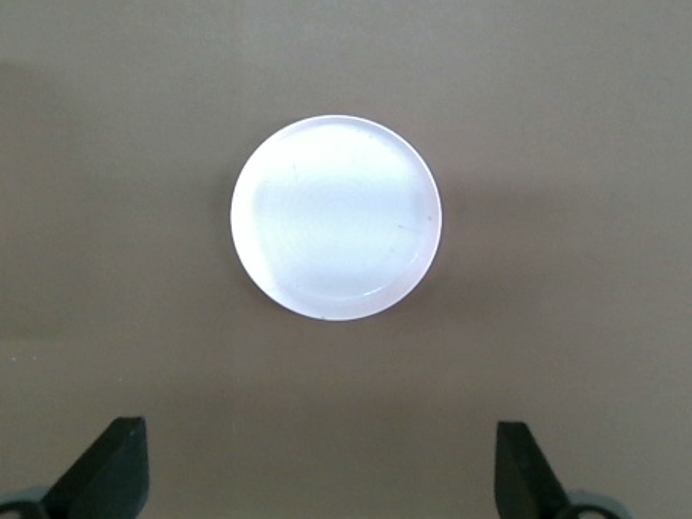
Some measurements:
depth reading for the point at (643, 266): 54 cm
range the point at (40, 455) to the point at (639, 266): 62 cm
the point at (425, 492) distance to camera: 62 cm
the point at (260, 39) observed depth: 50 cm
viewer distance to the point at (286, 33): 50 cm
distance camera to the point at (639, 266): 55 cm
